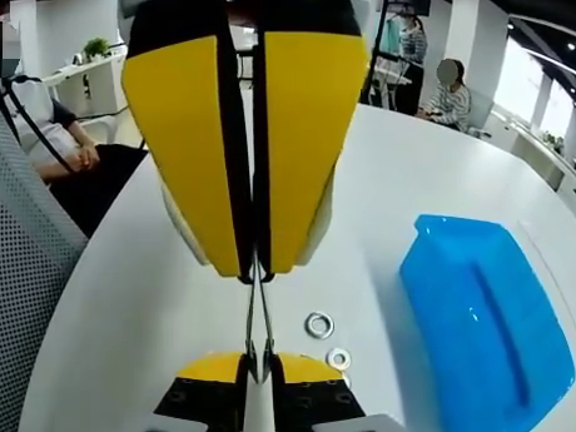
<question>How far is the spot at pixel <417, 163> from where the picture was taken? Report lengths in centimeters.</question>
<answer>39.1 cm</answer>
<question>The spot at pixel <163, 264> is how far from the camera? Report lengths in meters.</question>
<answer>0.177 m</answer>
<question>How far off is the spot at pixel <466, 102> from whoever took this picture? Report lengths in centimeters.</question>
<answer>176.0 cm</answer>
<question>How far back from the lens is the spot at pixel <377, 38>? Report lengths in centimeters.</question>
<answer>142.4 cm</answer>
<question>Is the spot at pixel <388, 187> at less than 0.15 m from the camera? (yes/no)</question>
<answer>no</answer>
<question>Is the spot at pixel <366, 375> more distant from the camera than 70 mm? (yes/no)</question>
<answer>yes</answer>
